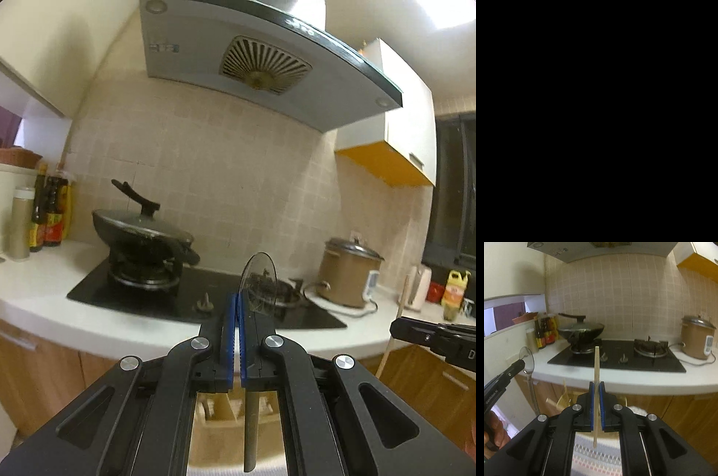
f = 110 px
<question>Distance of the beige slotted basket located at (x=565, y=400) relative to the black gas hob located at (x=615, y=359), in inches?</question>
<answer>13.3</answer>
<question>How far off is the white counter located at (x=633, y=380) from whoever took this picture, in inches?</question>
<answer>15.9</answer>
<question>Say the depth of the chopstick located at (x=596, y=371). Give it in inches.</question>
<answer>4.8</answer>
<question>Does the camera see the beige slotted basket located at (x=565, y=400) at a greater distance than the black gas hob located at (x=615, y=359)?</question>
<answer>No.</answer>
